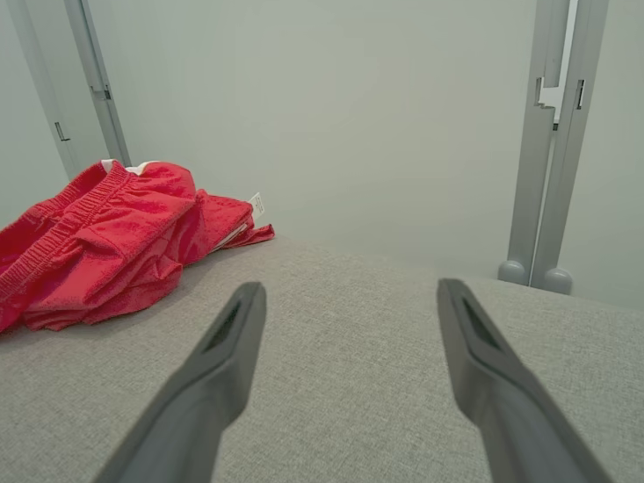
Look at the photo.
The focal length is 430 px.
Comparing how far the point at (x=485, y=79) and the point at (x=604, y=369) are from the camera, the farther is the point at (x=485, y=79).
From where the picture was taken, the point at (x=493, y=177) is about 63 centimetres away.
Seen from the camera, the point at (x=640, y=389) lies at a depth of 24 centimetres.
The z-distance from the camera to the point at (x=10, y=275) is 33 centimetres.
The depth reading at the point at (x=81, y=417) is 26 centimetres.
